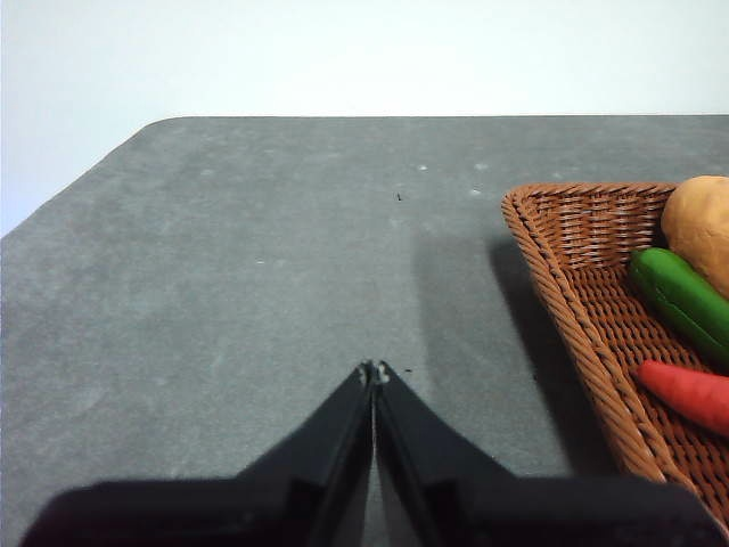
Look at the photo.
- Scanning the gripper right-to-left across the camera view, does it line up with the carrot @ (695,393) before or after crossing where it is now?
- Before.
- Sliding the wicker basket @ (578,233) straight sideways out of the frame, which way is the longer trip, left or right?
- Left.
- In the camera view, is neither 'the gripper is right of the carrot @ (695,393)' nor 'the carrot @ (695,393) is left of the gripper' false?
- No.
